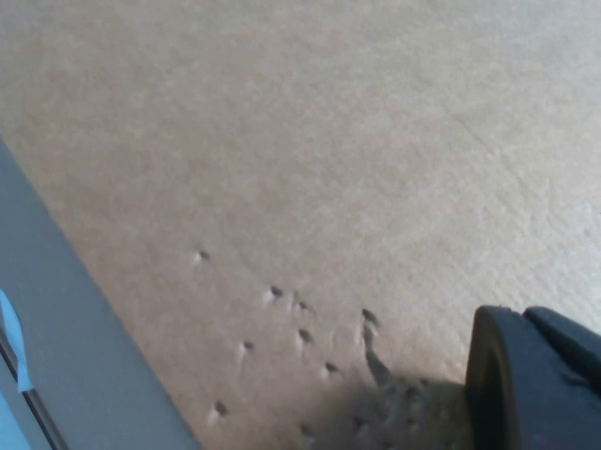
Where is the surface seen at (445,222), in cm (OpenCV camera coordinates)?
(3.8, -0.2, 14.5)

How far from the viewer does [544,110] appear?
18.7 centimetres

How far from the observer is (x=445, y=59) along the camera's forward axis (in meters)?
0.186

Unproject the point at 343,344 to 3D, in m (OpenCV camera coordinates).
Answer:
(0.009, 0.023, 0.116)

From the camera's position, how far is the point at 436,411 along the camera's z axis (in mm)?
114

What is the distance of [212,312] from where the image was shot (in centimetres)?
11.1

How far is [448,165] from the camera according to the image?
15.7 centimetres

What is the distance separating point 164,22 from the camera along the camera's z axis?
0.156m

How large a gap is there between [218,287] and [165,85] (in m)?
0.057

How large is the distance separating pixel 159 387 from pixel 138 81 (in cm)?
7.6

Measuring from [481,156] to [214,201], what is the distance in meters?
0.082

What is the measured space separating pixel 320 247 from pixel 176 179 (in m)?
0.035

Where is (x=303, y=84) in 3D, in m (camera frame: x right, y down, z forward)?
(0.002, -0.040, 0.158)

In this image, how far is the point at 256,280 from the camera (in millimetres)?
118

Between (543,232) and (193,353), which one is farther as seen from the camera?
(543,232)

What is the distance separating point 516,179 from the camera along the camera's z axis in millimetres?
163

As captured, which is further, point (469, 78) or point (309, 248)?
point (469, 78)

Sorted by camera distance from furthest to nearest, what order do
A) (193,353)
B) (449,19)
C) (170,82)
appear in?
(449,19) → (170,82) → (193,353)

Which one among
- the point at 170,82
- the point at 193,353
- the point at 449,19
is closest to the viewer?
the point at 193,353

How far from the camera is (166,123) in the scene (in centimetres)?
13.5

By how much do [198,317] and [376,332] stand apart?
3.7 centimetres

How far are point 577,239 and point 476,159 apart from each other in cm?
3.4
